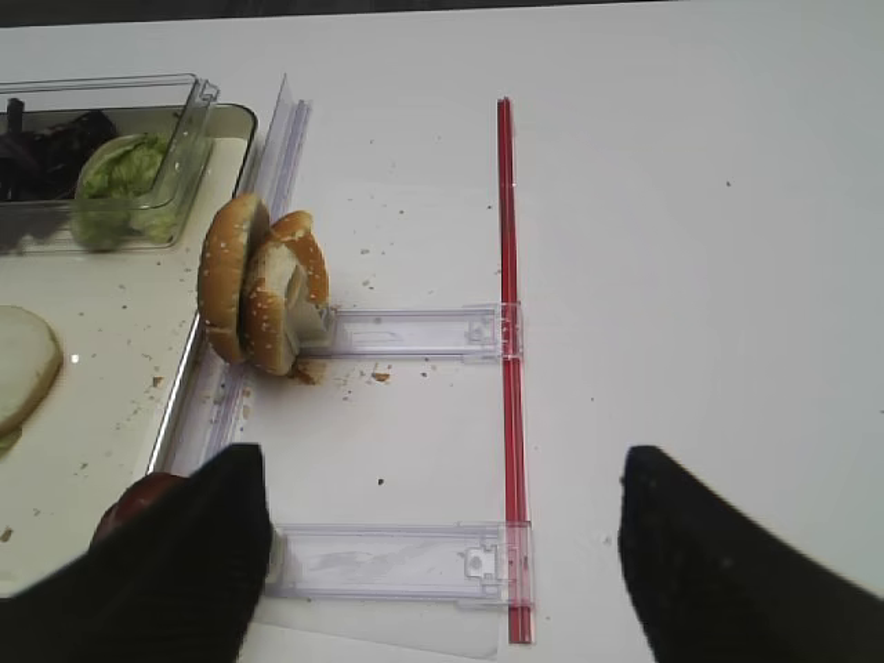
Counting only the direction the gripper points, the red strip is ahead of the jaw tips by 22 cm.
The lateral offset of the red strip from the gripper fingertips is 4 cm to the right.
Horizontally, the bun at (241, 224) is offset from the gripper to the left.
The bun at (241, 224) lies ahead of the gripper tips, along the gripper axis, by 23 cm.
